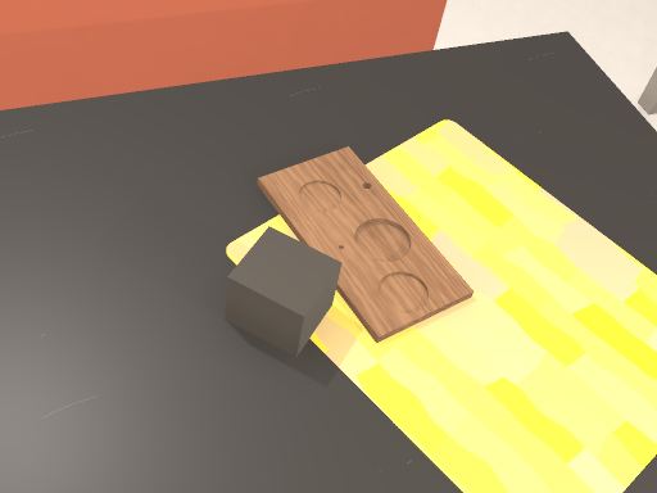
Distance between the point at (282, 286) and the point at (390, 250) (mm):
141
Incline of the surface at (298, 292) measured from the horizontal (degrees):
0
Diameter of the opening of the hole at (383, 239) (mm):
50
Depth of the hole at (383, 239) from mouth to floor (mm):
6
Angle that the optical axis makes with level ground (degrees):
49
